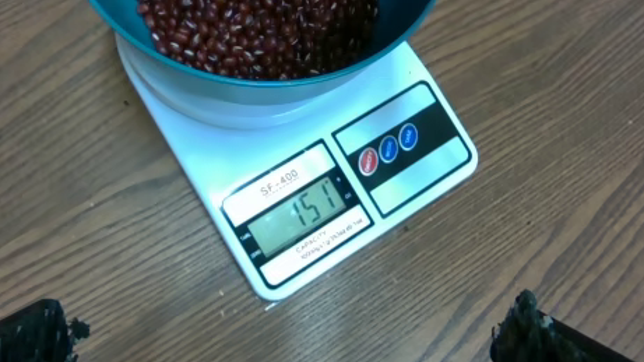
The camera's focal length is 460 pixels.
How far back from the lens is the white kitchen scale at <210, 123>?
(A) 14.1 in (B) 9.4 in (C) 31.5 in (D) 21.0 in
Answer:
B
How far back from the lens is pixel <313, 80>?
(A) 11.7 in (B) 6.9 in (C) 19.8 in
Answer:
B
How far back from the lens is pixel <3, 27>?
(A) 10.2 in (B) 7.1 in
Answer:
A
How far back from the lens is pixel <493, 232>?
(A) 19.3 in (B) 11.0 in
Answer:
B
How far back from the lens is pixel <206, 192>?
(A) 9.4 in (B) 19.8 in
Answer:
A
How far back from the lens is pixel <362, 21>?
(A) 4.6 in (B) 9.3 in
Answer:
B
